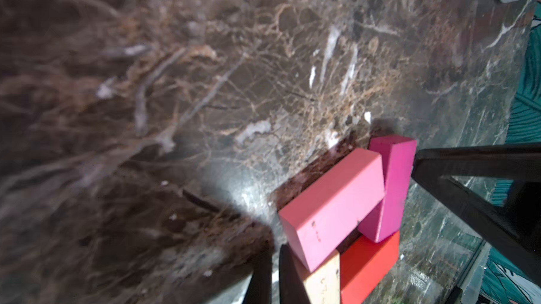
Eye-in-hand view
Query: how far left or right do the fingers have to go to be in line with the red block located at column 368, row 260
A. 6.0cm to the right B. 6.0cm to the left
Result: A. 6.0cm to the right
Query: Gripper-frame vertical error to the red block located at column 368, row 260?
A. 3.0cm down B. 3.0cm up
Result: A. 3.0cm down
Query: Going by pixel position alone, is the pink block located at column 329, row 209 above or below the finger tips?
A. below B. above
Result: B. above
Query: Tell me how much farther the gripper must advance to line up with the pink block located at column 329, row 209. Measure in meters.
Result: 0.006m
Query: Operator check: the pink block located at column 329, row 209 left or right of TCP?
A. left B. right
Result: B. right
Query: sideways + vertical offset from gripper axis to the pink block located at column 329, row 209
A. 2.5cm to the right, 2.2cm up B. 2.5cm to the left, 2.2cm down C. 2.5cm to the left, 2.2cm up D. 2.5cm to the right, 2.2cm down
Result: A. 2.5cm to the right, 2.2cm up
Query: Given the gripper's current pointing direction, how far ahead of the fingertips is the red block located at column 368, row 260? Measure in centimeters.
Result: 1.8cm
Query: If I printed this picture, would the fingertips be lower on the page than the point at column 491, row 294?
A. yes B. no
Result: B. no
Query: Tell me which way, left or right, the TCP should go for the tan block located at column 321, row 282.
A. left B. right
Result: B. right
